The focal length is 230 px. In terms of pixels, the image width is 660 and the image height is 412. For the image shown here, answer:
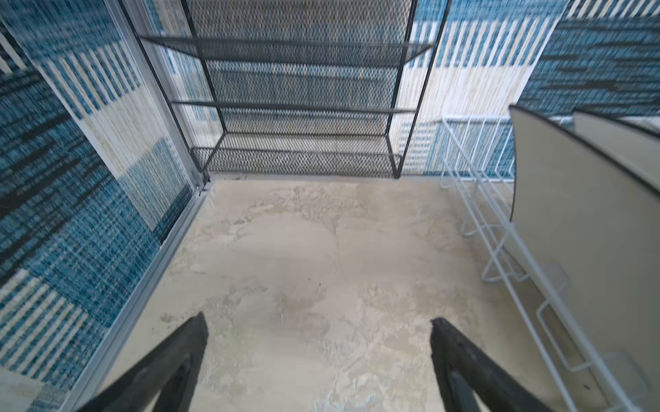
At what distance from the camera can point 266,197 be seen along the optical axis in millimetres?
452

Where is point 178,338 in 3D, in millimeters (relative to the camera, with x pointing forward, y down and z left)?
(76, 43, 46)

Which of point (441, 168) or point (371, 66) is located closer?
point (371, 66)

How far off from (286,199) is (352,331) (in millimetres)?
247

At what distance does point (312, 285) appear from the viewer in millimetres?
320

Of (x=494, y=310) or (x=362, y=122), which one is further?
(x=362, y=122)

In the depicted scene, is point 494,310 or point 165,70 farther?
point 165,70

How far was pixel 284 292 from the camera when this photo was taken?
315 millimetres

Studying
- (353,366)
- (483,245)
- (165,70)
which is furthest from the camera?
(165,70)

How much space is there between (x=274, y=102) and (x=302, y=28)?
0.120 metres

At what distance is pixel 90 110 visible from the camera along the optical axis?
0.305 metres

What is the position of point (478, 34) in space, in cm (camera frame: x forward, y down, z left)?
(36.0, -24.1, -25.4)

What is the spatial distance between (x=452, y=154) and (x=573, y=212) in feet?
1.068

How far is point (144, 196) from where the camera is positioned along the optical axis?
0.397 m

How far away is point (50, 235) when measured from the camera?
263 millimetres

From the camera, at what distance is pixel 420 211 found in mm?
414

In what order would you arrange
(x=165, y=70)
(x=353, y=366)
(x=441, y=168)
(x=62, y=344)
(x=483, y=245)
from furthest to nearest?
1. (x=441, y=168)
2. (x=165, y=70)
3. (x=483, y=245)
4. (x=62, y=344)
5. (x=353, y=366)

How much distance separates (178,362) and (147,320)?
0.293 m

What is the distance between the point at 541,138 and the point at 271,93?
372mm

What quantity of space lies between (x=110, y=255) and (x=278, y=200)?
0.861 feet

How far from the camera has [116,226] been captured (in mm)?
343

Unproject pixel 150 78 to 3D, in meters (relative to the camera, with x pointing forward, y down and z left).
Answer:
(0.391, -0.192, 0.281)

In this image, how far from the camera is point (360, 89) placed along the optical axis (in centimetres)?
39.4
